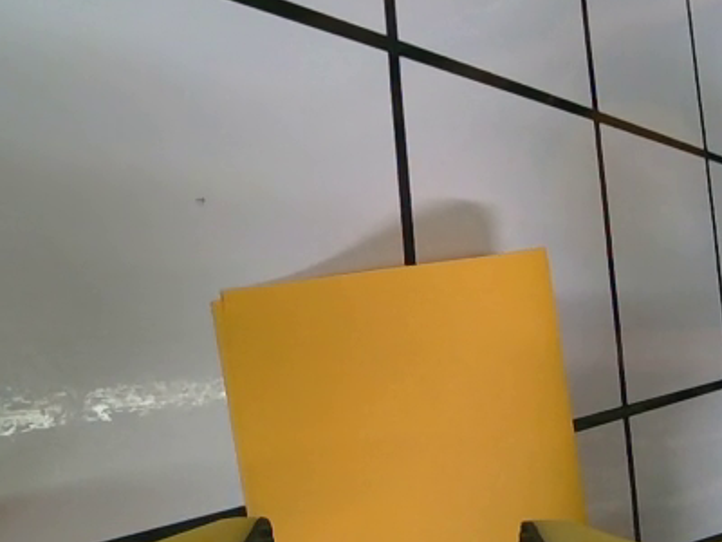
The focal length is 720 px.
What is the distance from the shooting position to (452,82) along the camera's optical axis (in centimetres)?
18.7

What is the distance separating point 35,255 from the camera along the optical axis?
11.0 centimetres

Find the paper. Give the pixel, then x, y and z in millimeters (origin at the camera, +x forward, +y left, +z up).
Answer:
[392, 414], at (152, -7, -31)

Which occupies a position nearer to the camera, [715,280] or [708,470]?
[708,470]

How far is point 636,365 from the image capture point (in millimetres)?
241

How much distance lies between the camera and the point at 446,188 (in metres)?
0.180

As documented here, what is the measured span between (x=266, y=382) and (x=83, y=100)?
0.058m

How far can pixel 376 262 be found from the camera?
16.0cm

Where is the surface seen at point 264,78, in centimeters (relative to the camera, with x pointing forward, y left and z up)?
(14.5, 1.9, 3.8)

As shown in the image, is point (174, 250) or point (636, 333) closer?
point (174, 250)

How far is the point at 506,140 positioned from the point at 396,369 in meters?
0.082

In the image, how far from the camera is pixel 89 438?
4.40 inches

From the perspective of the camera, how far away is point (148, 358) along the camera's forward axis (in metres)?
0.120

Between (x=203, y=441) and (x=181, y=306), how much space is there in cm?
2.4

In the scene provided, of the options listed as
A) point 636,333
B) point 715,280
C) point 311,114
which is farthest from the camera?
point 715,280

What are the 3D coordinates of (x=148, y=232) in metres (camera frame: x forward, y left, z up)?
(0.123, 0.036, 0.007)

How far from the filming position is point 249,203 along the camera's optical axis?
0.138m

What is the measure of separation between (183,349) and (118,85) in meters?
0.046
